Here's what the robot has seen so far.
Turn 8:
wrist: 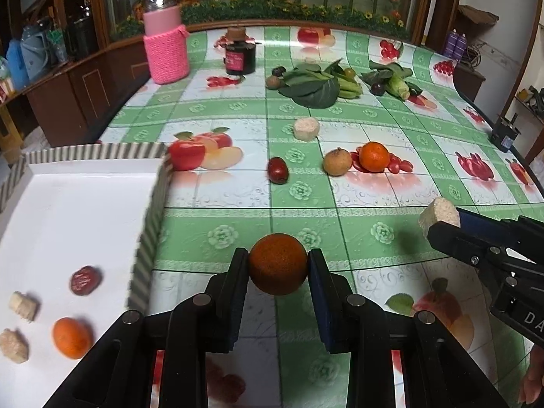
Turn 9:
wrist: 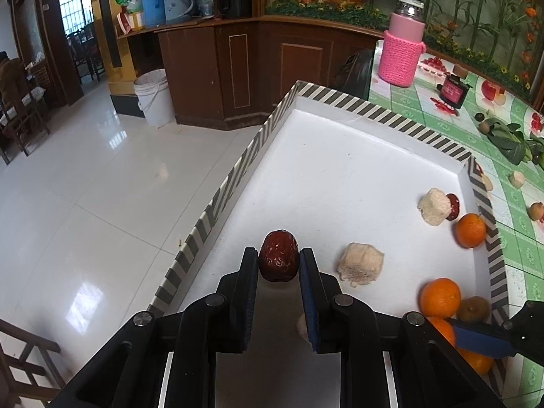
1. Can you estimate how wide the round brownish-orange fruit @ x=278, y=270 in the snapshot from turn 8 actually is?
2.8 cm
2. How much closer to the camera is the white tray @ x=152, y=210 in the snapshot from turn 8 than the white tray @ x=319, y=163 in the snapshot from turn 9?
4.3 cm
